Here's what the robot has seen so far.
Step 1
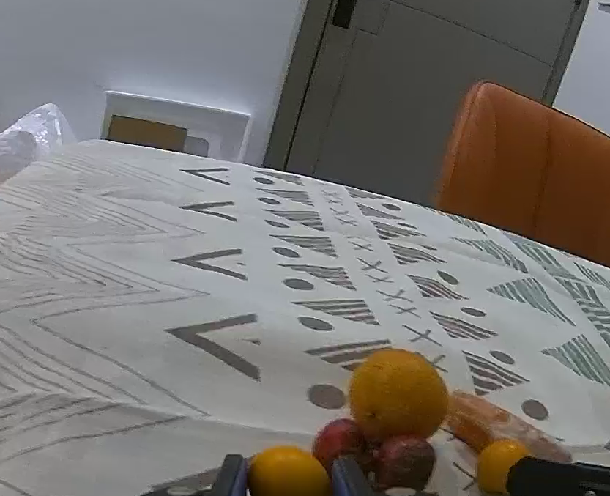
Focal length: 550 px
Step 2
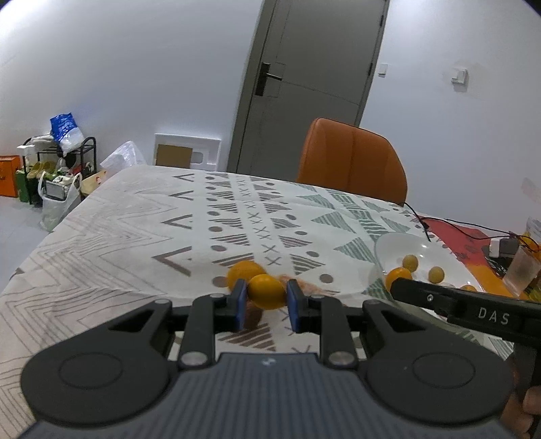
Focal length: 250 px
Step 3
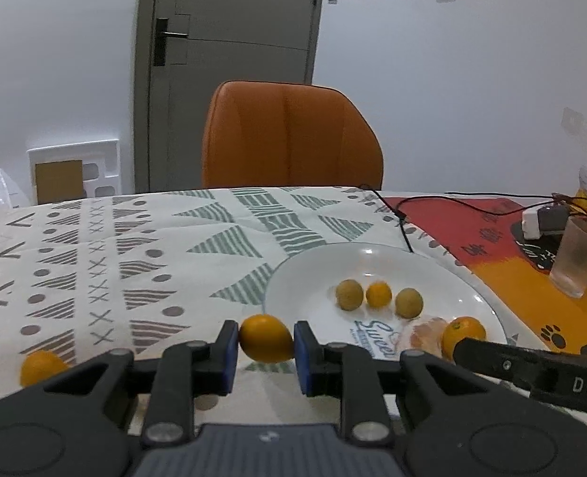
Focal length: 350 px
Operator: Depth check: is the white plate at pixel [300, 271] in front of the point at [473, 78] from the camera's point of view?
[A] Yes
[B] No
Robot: A
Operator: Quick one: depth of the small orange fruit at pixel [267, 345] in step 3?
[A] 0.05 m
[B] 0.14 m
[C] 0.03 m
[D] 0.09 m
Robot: B
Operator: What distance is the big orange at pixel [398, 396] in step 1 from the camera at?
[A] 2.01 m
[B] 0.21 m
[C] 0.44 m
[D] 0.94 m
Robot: B
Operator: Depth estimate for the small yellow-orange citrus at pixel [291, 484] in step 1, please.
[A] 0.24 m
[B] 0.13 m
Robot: B
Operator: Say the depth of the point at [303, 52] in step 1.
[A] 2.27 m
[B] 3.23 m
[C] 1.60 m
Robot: C
